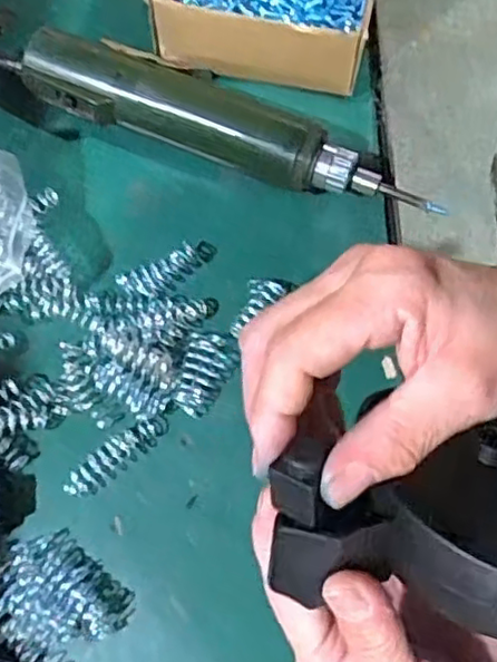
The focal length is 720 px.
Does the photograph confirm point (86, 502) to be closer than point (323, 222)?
Yes

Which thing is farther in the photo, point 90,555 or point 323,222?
point 323,222

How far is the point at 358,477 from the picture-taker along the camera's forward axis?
9.09 inches

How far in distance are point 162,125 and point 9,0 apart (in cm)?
16.1

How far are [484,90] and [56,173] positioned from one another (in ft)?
3.285

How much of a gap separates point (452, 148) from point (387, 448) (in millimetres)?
1068

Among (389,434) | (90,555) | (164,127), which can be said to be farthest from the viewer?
(164,127)

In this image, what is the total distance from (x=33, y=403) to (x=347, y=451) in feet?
0.696

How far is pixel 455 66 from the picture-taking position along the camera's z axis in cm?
122.2

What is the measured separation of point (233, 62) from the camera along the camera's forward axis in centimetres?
42.7

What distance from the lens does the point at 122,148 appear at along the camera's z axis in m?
0.436

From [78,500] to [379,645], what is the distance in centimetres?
18.8

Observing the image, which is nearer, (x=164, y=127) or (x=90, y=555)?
(x=90, y=555)

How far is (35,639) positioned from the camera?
358mm

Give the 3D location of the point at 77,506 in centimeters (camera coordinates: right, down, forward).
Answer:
(-8.8, 9.0, 37.9)

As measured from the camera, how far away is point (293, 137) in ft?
1.301

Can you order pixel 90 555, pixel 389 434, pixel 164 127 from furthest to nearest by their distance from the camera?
pixel 164 127
pixel 90 555
pixel 389 434

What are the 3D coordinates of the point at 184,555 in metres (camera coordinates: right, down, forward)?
(-0.032, 0.113, 0.370)

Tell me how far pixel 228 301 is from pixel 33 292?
0.356 ft

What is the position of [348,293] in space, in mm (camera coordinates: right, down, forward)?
(32, -12, 228)

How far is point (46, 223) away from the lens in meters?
0.418

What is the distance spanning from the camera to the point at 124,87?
406mm

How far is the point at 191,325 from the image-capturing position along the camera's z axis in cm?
39.6
